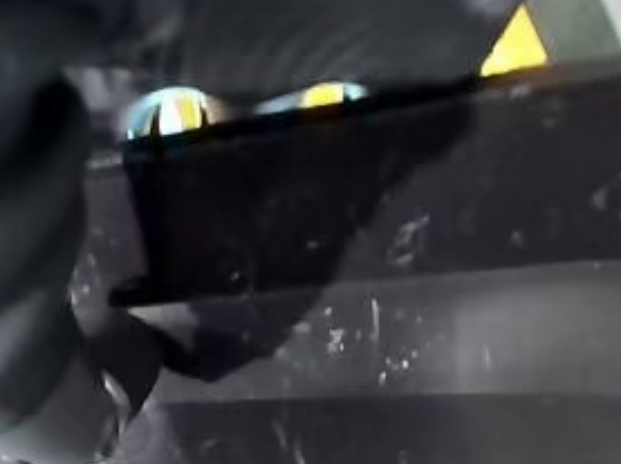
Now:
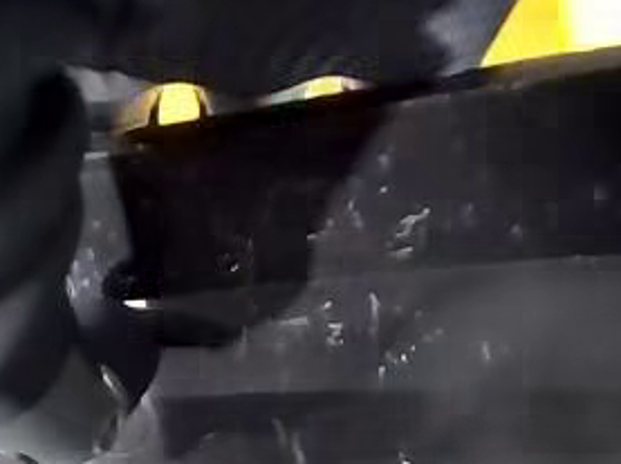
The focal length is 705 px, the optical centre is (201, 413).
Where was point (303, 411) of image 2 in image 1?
moved
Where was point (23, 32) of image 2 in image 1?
on the gripper
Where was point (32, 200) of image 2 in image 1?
on the gripper
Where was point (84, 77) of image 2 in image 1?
on the gripper
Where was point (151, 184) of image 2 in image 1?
on the gripper
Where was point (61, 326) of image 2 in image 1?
on the gripper
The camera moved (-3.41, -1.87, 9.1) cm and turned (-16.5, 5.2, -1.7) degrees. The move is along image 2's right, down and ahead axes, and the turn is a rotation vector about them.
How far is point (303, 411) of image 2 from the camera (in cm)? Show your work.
In image 1: it moved, so can't triangulate
Estimated depth ≈ 12.2 cm
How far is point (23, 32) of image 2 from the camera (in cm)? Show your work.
In image 1: it moves with the camera, so can't triangulate
Estimated depth ≈ 5.3 cm
